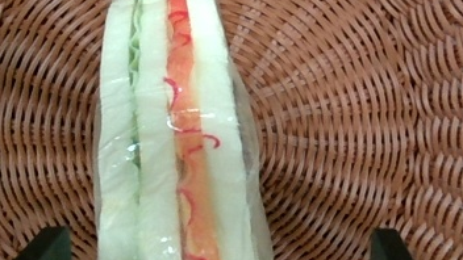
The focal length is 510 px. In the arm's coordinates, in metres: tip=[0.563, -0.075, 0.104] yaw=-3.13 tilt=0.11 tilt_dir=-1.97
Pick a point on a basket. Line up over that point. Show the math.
Basket: pixel (380, 50)
Where the gripper would land: (224, 236)
Gap right in the image ≈ 0.076 m
Gap up in the image ≈ 0.057 m
Image right, in the arm's axes = (cos(yaw), sin(yaw)) = (cos(-3.13), sin(-3.13)) = (-1.000, -0.012)
Image up, in the arm's axes = (-sin(yaw), cos(yaw)) = (0.012, -1.000)
Move = gap right * image right + gap up * image up = 0.076 * (-1.000, -0.012) + 0.057 * (0.012, -1.000) = (-0.075, -0.058) m
Target = tip + move = (0.563, -0.075) + (-0.075, -0.058) = (0.488, -0.133) m
Length of the move = sqrt((-0.075)^2 + (-0.058)^2) = 0.095 m
Lined up to begin with (within 0.02 m)? 0.095 >= 0.02, so no
